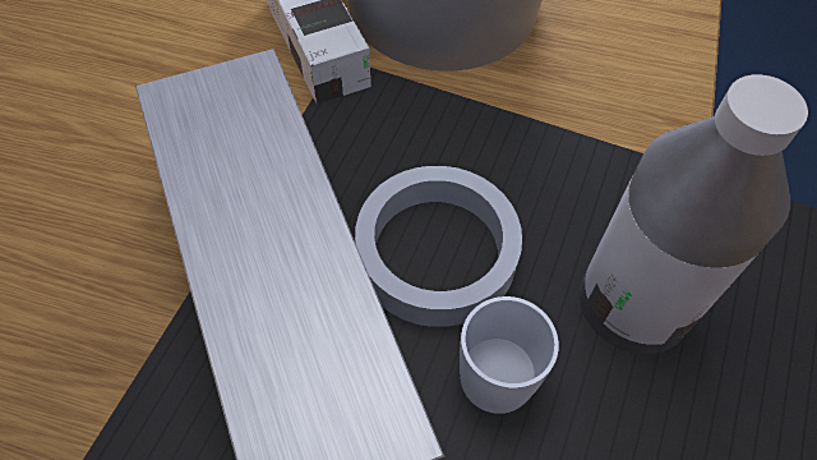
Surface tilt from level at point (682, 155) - 60 degrees
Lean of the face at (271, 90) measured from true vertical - 90 degrees
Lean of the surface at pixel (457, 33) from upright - 3 degrees
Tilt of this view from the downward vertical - 31 degrees
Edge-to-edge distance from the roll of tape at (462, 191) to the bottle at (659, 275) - 0.040 metres
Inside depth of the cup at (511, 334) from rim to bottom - 0.045 metres
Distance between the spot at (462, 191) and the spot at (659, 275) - 0.144 metres
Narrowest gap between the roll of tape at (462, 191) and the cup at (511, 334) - 0.014 metres
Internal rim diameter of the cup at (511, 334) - 0.044 metres
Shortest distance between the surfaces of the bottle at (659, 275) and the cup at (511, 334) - 0.041 metres
